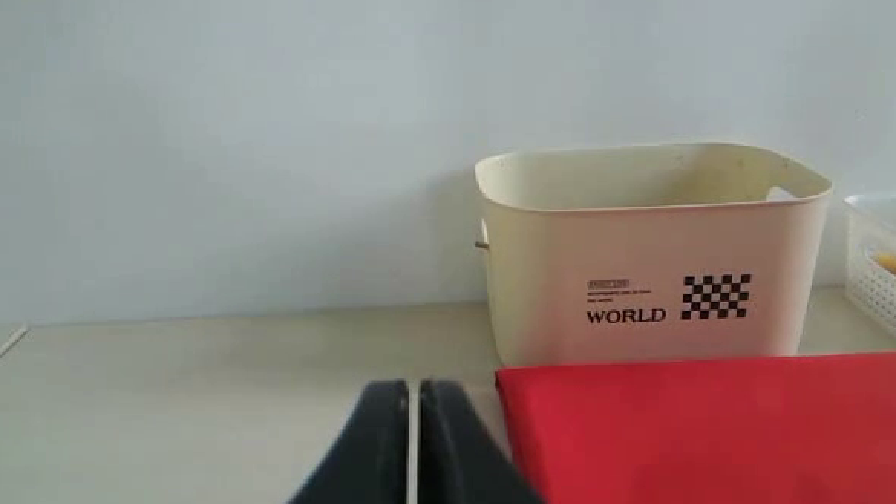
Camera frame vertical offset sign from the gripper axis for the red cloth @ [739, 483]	Down.
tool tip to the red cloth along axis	0.25 m.
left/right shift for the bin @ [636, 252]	0.16 m to the right.
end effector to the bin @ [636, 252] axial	0.39 m.
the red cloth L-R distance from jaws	0.18 m to the right.
